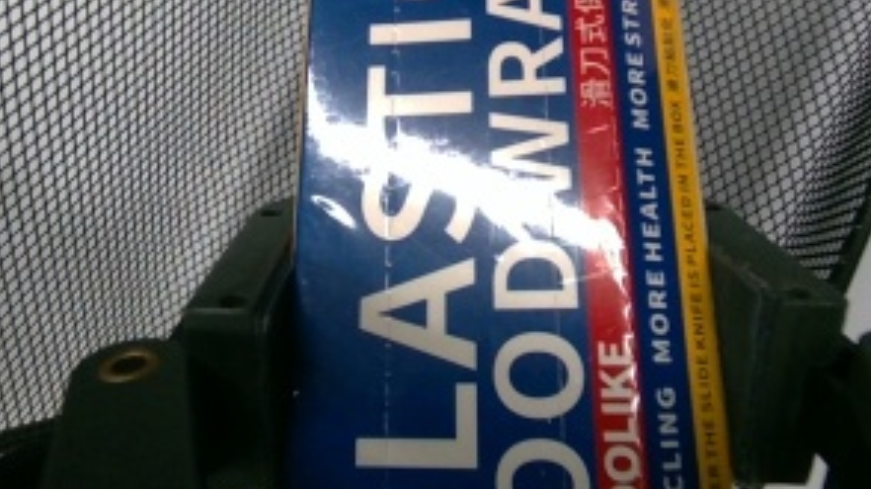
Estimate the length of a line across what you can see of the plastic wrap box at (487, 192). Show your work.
Actual span ~ 5.1 cm
Edges: (300, 192), (700, 192)
Apparent span = 700 - 300 = 400 px
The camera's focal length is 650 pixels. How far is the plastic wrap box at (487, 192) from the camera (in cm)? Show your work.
Distance from the camera = focal length * actual span / apparent span = 650 * 5.1 / 400 = 8.3 cm
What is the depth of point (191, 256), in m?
0.229
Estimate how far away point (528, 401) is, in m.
0.077
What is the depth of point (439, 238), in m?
0.082
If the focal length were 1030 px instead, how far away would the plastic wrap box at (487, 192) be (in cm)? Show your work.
Distance from the camera = focal length * actual span / apparent span = 1030 * 5.1 / 400 = 13.1 cm
